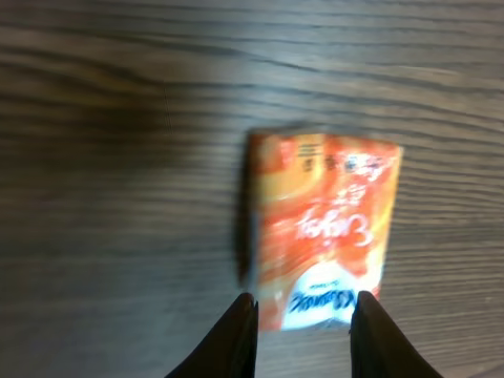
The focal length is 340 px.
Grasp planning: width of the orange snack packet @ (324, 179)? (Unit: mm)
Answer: 51
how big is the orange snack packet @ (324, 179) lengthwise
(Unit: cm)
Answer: 7.1
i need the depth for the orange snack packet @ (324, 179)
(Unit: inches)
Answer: 4.6
